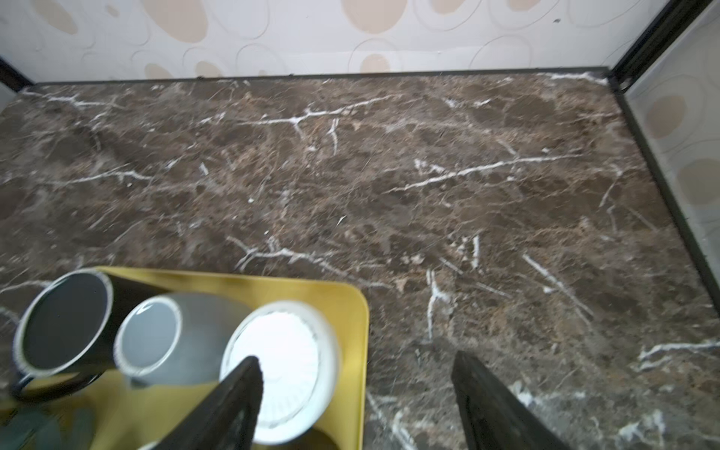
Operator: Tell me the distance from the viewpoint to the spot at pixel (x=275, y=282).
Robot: The depth is 0.298 metres.
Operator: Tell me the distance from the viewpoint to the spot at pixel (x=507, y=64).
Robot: The depth is 0.449 metres.
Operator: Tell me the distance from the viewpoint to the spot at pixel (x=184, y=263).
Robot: The depth is 0.330 metres.
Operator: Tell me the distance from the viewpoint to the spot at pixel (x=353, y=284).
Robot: The depth is 0.301 metres.
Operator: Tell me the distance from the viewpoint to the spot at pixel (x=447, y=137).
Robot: The depth is 0.379 metres.
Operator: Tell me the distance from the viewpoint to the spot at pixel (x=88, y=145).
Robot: The depth is 0.436 metres.
